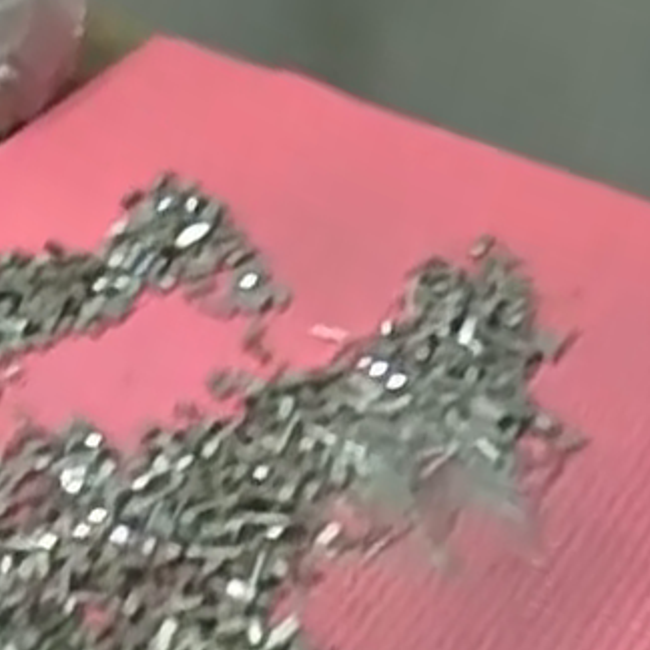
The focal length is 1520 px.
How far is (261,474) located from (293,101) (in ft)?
0.547

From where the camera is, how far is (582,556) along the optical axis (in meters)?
0.361

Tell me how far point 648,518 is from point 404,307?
0.089m

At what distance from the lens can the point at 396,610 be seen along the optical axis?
1.138 ft

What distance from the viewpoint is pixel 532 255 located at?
0.435 meters

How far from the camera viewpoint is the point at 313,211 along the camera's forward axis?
482 millimetres

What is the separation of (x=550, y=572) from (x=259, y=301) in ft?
0.375

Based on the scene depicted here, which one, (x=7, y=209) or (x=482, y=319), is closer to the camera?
(x=482, y=319)

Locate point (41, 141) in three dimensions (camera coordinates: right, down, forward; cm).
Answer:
(-9.3, -6.0, 49.2)

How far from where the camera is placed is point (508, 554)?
0.360 metres

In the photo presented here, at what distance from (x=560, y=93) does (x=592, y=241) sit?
1.032 m

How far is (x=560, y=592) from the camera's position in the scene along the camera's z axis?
0.353 metres

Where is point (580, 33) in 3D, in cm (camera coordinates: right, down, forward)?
(22.8, -26.1, 136.9)

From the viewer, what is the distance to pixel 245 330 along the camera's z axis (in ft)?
1.367

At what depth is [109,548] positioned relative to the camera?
357 millimetres

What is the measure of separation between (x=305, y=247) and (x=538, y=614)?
6.65 inches

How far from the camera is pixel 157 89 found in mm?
509

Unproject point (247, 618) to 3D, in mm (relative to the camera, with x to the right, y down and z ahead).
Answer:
(-17, 66, 342)

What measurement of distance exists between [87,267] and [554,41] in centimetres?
102.3
